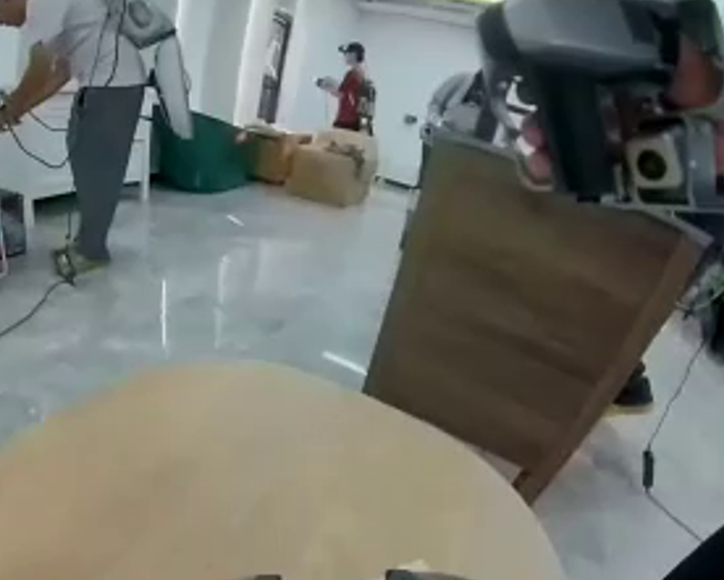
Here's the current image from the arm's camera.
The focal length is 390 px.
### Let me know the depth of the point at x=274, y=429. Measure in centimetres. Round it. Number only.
36

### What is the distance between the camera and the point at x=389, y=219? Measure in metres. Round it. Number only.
3.83

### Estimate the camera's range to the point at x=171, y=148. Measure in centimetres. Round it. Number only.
298

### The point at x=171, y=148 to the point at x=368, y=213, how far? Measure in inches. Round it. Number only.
72

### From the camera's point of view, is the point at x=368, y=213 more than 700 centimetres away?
Nope.

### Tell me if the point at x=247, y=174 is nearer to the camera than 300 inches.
Yep.

